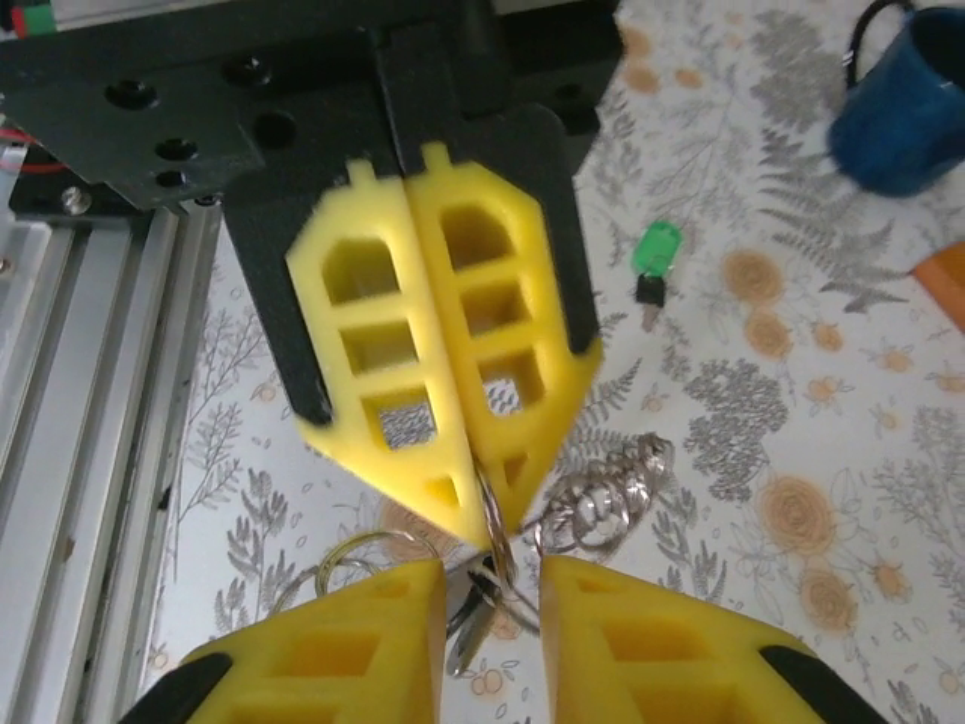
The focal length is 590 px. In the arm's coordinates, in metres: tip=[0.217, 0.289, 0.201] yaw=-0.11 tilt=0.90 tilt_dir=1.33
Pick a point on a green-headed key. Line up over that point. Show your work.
Green-headed key: at (655, 249)
Spot straight below the gripper: (426, 625)
Error right in the image ≈ 0.131 m
Error up in the image ≈ 0.207 m
Image right, in the arm's axes = (cos(yaw), sin(yaw)) = (cos(-0.11), sin(-0.11)) = (0.994, -0.110)
Image up, in the arm's axes = (-sin(yaw), cos(yaw)) = (0.110, 0.994)
Move = error right × image right + error up × image up = 0.131 × (0.994, -0.110) + 0.207 × (0.110, 0.994) = (0.153, 0.191) m
New position = tip + move = (0.217, 0.289) + (0.153, 0.191) = (0.370, 0.480) m
Length of the move = √(0.153² + 0.191²) = 0.245 m
Lined up already (within 0.02 m)? 0.245 ≥ 0.02, so no
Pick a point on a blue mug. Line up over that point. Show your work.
Blue mug: at (905, 98)
Spot straight below the gripper: (426, 625)
Error right in the image ≈ 0.280 m
Error up in the image ≈ 0.288 m
Image right, in the arm's axes = (cos(yaw), sin(yaw)) = (cos(-0.11), sin(-0.11)) = (0.994, -0.110)
Image up, in the arm's axes = (-sin(yaw), cos(yaw)) = (0.110, 0.994)
Move = error right × image right + error up × image up = 0.280 × (0.994, -0.110) + 0.288 × (0.110, 0.994) = (0.310, 0.255) m
New position = tip + move = (0.217, 0.289) + (0.310, 0.255) = (0.527, 0.544) m
Length of the move = √(0.310² + 0.255²) = 0.401 m
Lined up already (within 0.02 m)? 0.401 ≥ 0.02, so no
